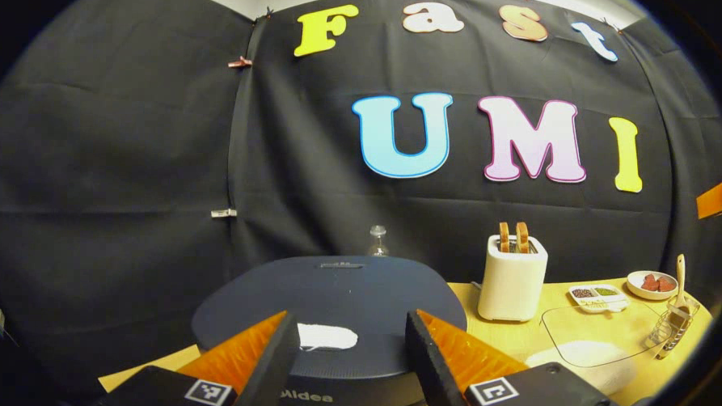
Question: The closed rice cooker located at (330, 300) nearer to the lens than point (228, 258)?
Answer: Yep.

Question: Camera distance of point (247, 86)? Roughly is fine.
Answer: Approx. 0.97 meters.

Question: What's the depth of point (439, 236) in this frame? Roughly is fine.
Answer: Approx. 0.79 meters.

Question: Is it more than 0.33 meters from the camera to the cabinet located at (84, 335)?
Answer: No cabinet in view, so I can't say.

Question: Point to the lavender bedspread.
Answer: I don't see the lavender bedspread anywhere in the frame.

